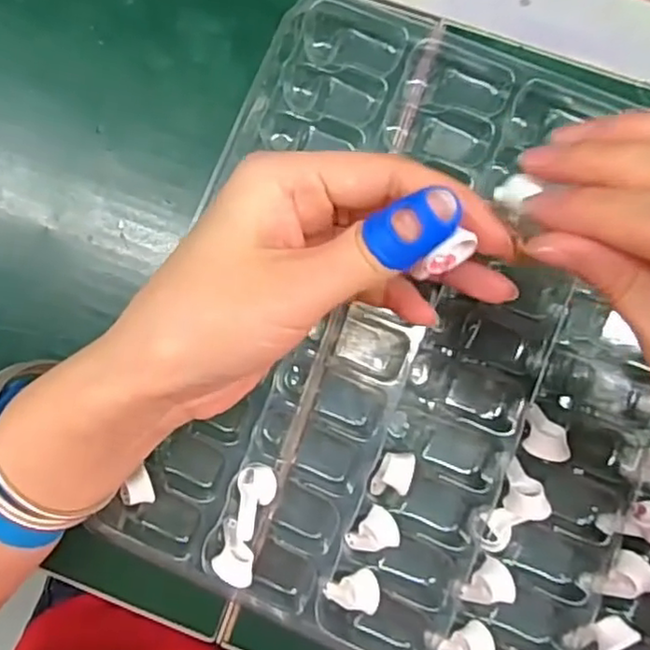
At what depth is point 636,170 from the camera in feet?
0.580

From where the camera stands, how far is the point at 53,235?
0.283 metres

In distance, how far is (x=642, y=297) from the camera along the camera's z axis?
182mm

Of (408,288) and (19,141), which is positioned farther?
(19,141)

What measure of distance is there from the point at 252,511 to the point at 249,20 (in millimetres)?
224

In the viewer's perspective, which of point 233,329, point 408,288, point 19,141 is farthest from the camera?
point 19,141

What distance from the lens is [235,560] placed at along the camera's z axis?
0.269 metres

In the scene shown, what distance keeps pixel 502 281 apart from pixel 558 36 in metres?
0.170

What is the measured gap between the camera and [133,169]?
0.286 metres

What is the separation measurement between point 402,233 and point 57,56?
20.6cm

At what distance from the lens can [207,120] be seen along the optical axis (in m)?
0.286

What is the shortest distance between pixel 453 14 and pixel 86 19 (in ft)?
0.583

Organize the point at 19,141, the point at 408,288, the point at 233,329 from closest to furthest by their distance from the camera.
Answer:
the point at 233,329 < the point at 408,288 < the point at 19,141

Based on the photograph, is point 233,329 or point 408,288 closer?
point 233,329

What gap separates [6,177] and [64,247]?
45mm

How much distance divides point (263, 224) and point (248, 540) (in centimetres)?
14.6

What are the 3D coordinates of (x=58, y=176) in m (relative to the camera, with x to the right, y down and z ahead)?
(-0.128, -0.071, 0.283)

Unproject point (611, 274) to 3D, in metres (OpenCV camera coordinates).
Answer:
(0.075, -0.015, 0.184)

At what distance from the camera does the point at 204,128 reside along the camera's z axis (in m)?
0.286

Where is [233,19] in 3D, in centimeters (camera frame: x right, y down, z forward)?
(-4.4, -14.7, 28.8)

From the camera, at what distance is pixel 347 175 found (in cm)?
19.5

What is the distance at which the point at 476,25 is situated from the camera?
30.5 centimetres

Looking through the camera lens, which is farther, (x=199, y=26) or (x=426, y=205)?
(x=199, y=26)
